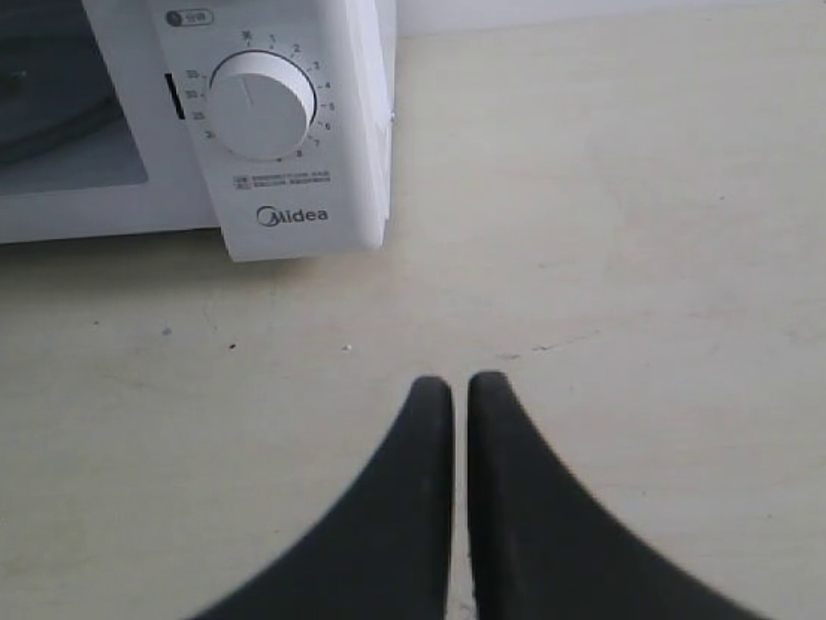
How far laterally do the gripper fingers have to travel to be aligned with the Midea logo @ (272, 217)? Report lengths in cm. left: 9.1 cm
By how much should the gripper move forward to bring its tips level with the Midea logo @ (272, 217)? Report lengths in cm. 24.7 cm
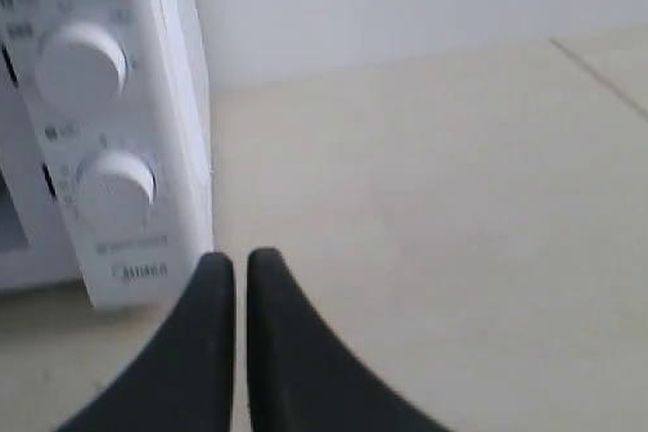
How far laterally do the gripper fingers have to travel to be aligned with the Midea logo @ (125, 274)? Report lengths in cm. left: 7.1 cm
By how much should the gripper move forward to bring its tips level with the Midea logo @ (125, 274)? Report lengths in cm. 25.0 cm
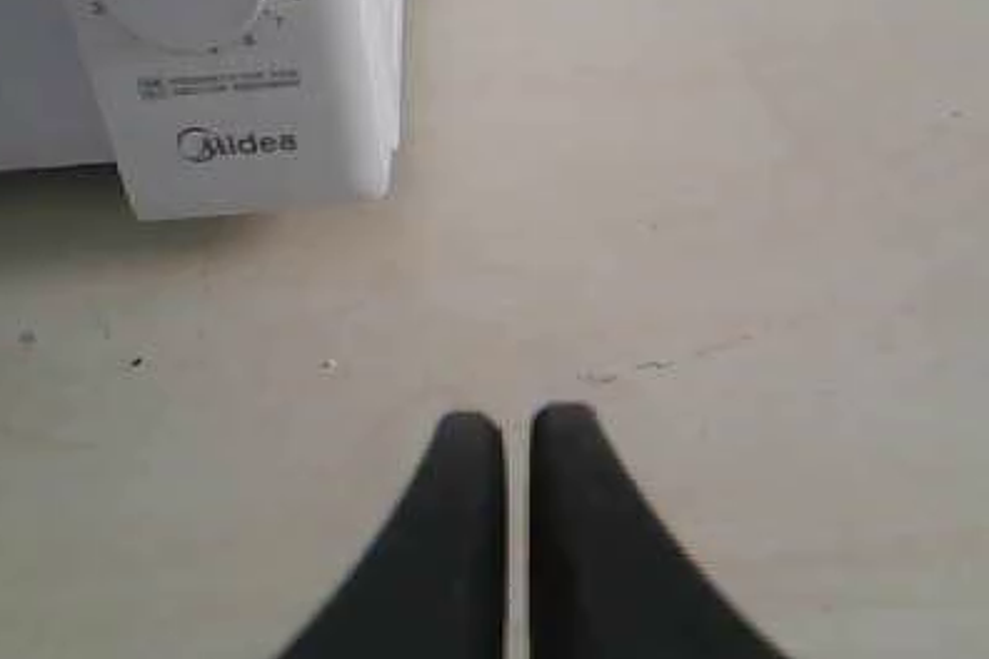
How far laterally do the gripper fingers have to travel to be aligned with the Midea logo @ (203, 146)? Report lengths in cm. left: 9.1 cm
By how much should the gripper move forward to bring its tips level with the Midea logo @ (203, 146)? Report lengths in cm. 24.6 cm
